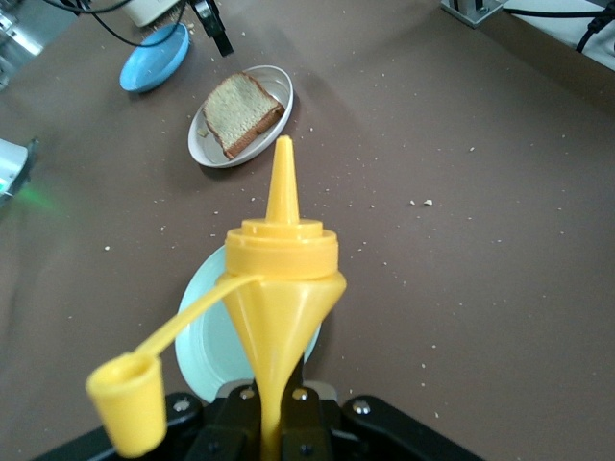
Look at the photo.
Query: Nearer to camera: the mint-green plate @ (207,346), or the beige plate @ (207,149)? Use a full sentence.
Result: Of the mint-green plate @ (207,346) and the beige plate @ (207,149), the camera is closer to the mint-green plate.
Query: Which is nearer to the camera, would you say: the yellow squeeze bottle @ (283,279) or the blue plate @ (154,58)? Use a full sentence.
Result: Checking the yellow squeeze bottle @ (283,279) against the blue plate @ (154,58), the one with less depth is the yellow squeeze bottle.
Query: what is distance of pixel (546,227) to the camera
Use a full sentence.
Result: The scene depth at pixel (546,227) is 34.1 cm.
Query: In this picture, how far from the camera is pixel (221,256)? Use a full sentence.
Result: Pixel (221,256) has a depth from the camera of 47.7 cm.
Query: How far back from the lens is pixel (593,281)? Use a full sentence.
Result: In camera coordinates, pixel (593,281) has a depth of 30.7 cm.
